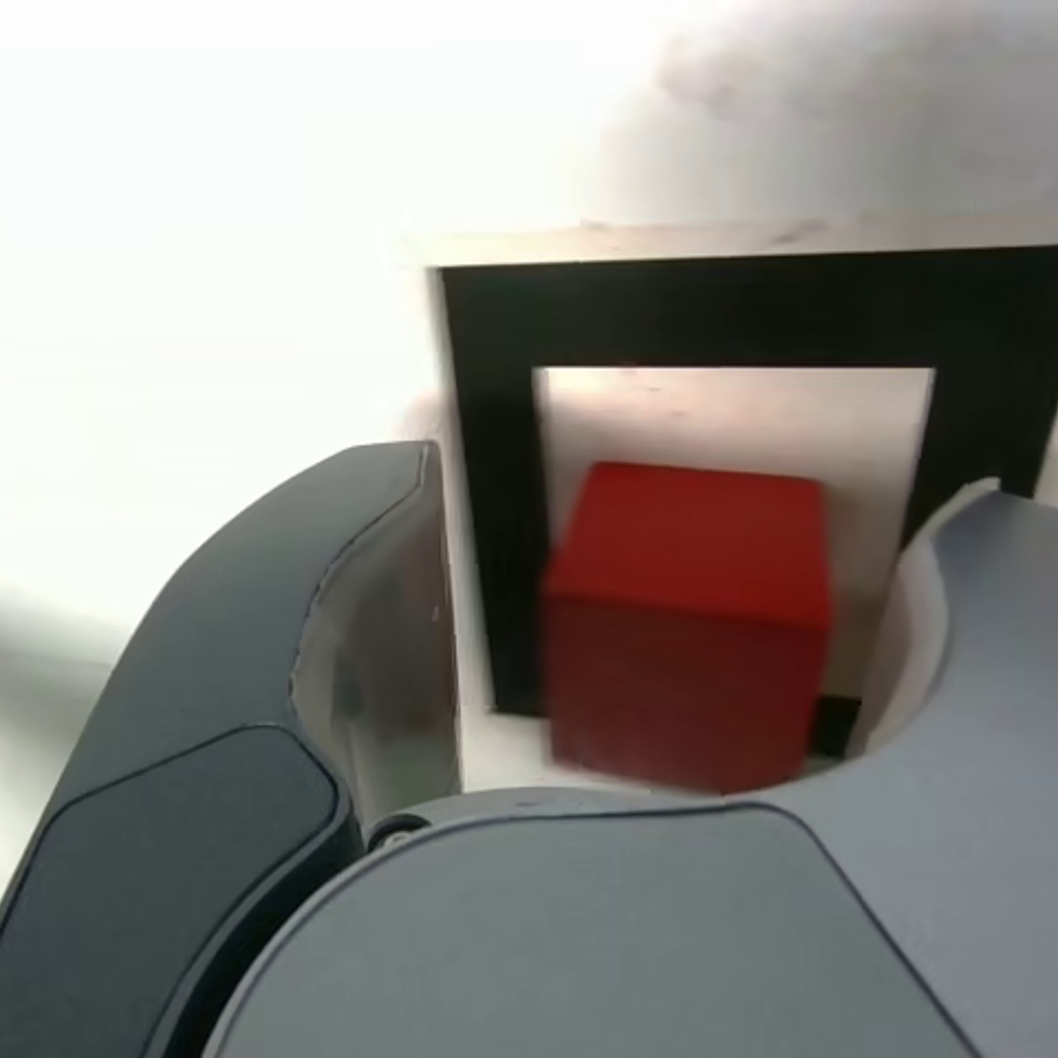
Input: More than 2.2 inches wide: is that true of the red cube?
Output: no
